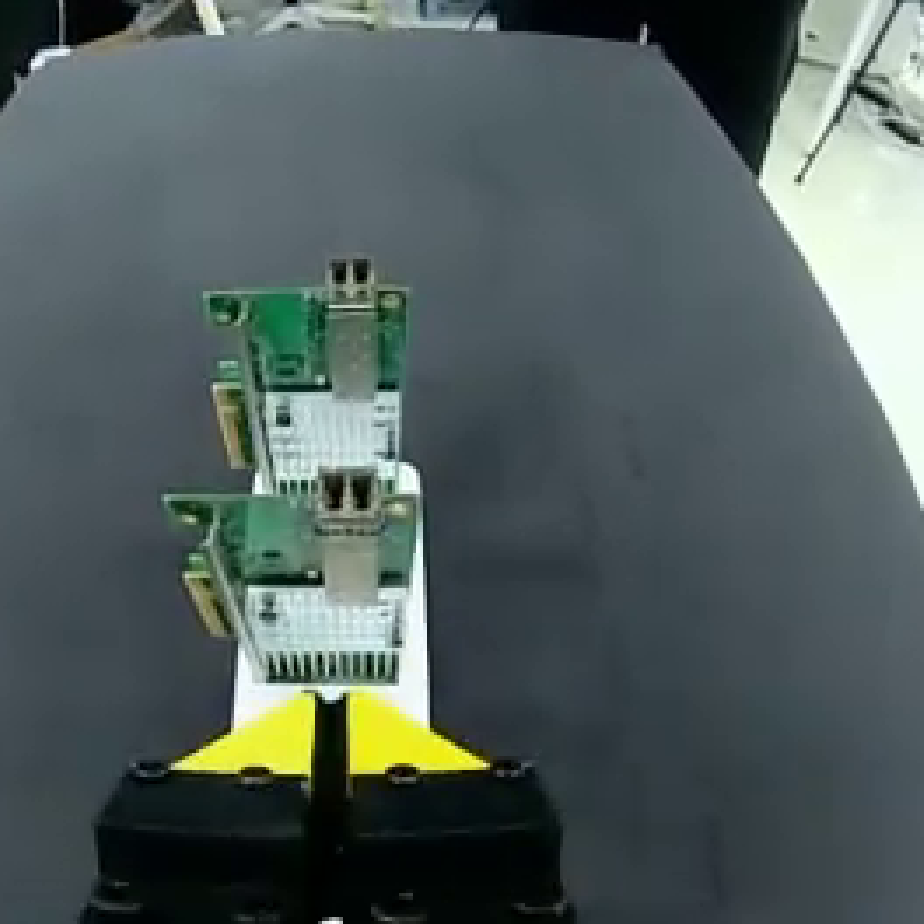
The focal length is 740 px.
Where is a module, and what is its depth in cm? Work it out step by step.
Location: (309, 386)
Edge pixels: (213, 385), (405, 371)
Span in the image = √((405 - 213)² + (385 - 371)²) = 193 px
Real span ≈ 6.7 cm
Distance from the camera = focal length × real span / span in the image = 740 × 6.7 / 193 = 25.7 cm
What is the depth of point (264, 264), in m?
0.458
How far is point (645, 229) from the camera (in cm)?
47.1
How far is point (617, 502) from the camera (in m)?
0.343
